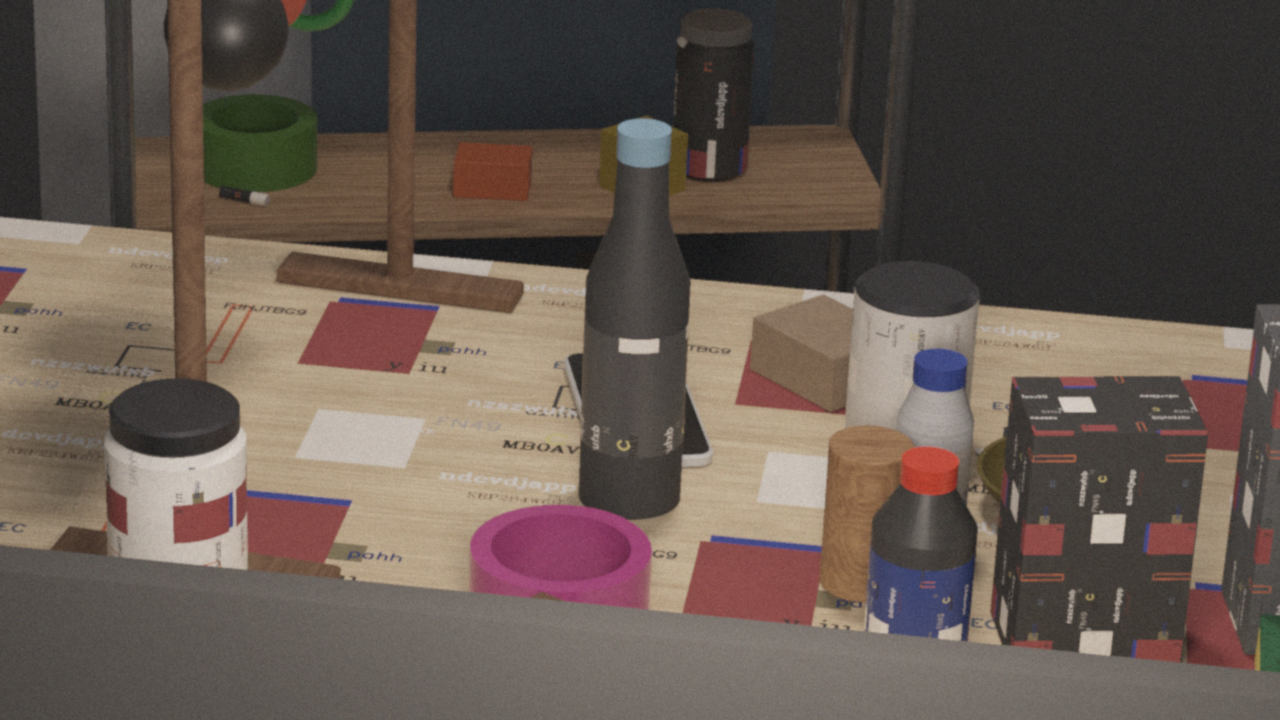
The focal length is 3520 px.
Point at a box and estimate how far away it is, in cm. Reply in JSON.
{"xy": [1098, 515], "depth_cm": 185.5}
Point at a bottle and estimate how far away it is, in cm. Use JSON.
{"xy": [635, 340], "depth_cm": 198.6}
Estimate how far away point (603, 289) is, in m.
1.982
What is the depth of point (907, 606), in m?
1.848
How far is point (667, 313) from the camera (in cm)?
198.4
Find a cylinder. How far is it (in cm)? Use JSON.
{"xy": [856, 502], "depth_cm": 193.2}
